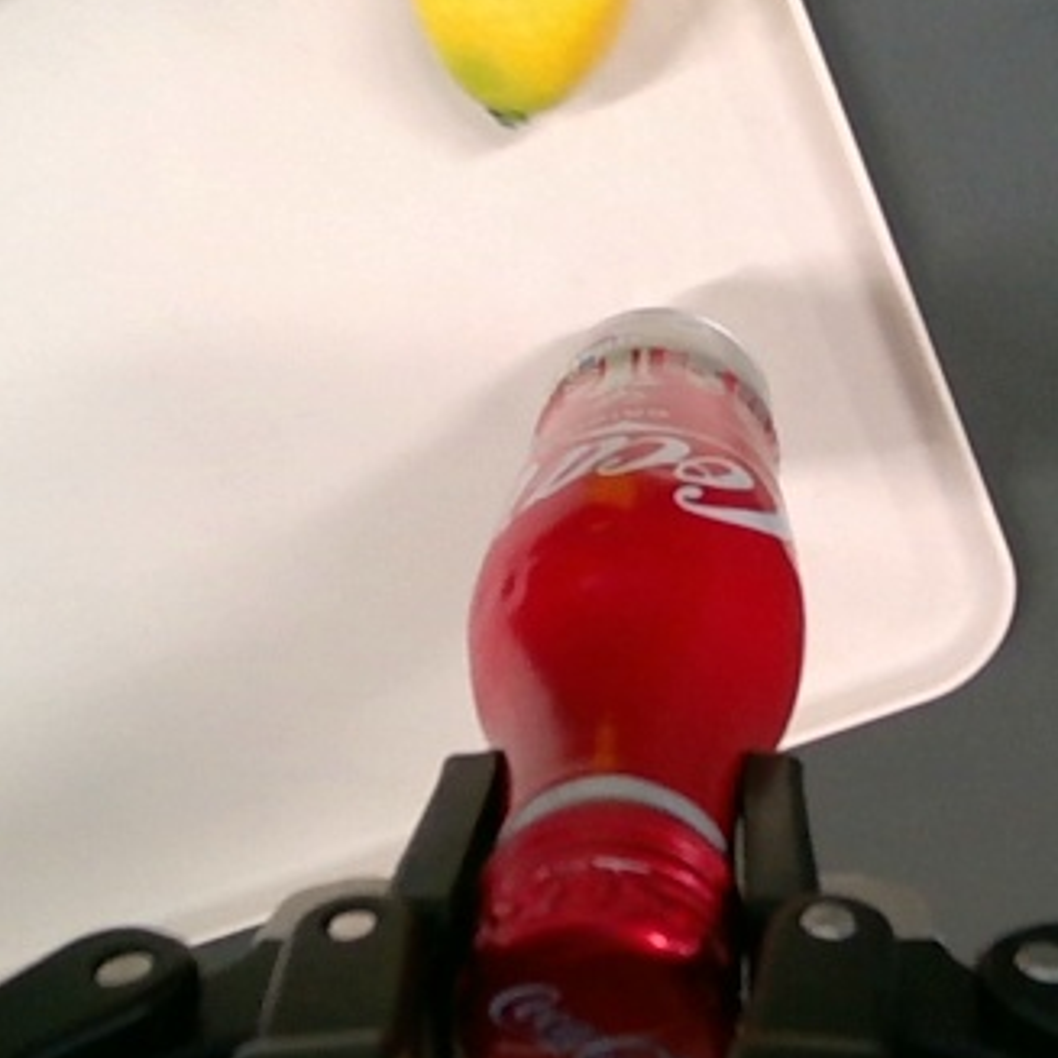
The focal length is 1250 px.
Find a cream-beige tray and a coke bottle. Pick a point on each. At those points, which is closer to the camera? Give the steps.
Cream-beige tray: pixel (59, 428), depth ≈ 31.9 cm
Coke bottle: pixel (632, 609), depth ≈ 17.6 cm
Compare the depths: 17.6 < 31.9
Closer: coke bottle
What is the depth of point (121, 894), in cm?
36.6
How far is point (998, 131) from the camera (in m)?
0.294
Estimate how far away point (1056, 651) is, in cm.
33.8
